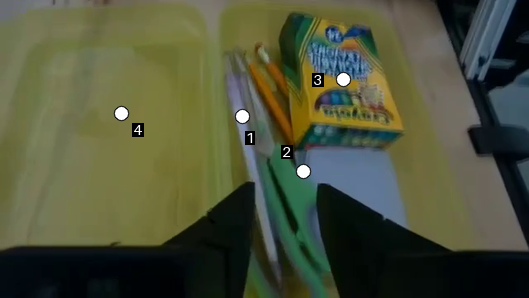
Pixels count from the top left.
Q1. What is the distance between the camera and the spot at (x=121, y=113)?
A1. Around 7.2 inches

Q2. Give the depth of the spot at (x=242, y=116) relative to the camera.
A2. Around 6.9 inches

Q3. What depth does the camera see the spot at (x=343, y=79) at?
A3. Around 7.4 inches

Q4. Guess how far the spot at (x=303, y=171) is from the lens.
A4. Around 6.7 inches

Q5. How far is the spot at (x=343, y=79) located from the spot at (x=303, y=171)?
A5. Around 2.9 inches

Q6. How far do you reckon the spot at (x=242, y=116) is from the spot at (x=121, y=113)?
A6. Around 3.3 inches

